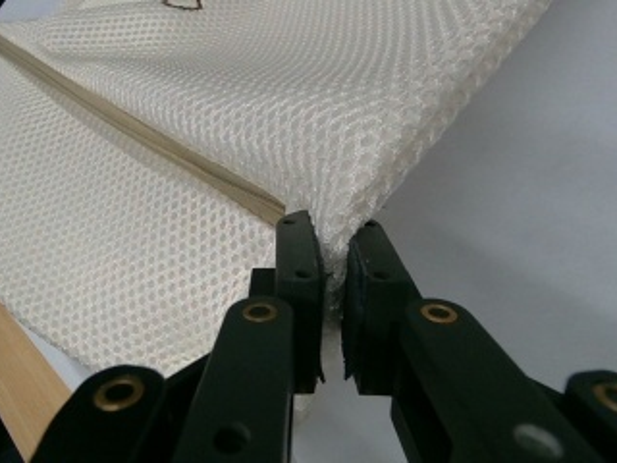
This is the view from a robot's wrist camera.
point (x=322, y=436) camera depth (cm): 15
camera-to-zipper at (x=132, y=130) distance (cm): 19
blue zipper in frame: no
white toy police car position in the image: no white toy police car in this image
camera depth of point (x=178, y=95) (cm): 18
